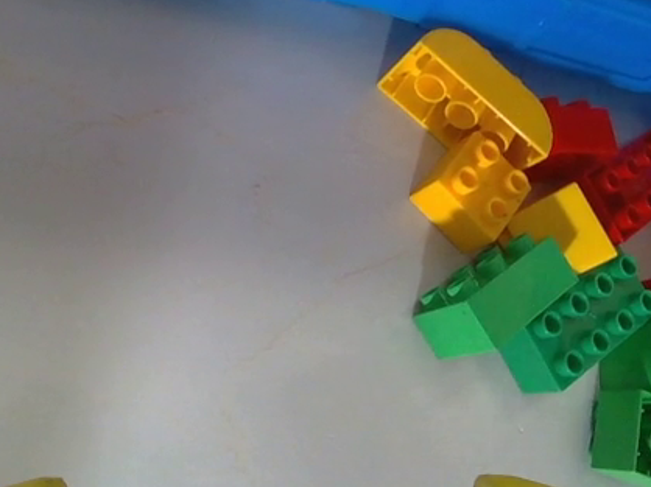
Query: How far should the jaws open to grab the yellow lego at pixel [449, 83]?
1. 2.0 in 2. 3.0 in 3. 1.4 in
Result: 3.
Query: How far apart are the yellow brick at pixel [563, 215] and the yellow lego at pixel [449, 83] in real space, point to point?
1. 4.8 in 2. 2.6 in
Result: 2.
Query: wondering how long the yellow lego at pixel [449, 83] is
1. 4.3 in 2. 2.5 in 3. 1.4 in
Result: 2.
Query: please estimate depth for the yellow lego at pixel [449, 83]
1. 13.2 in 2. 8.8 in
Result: 2.
